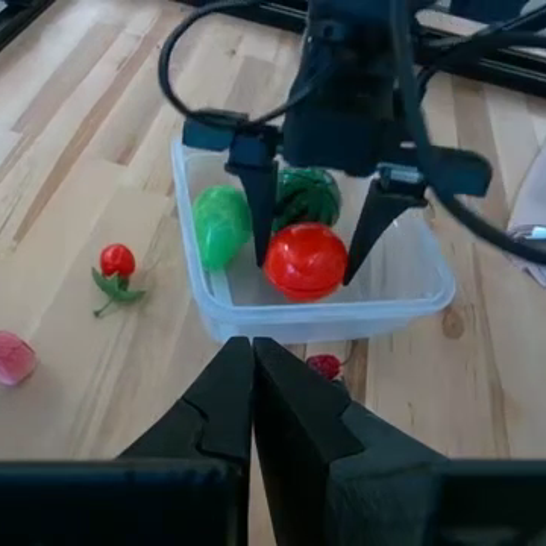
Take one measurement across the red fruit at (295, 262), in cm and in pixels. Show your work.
True size ≈ 5.5 cm
Edge pixels: (266, 262), (346, 262)
Size in the image = 346 - 266 = 80 px
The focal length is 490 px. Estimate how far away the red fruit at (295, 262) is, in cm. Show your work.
Distance = focal length * true size / size in the image = 490 * 5.5 / 80 = 33.7 cm
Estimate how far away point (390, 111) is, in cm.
29.3
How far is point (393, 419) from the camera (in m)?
0.319
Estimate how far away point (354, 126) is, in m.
0.289
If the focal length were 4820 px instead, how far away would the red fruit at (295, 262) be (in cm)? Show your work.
Distance = focal length * true size / size in the image = 4820 * 5.5 / 80 = 331.4 cm
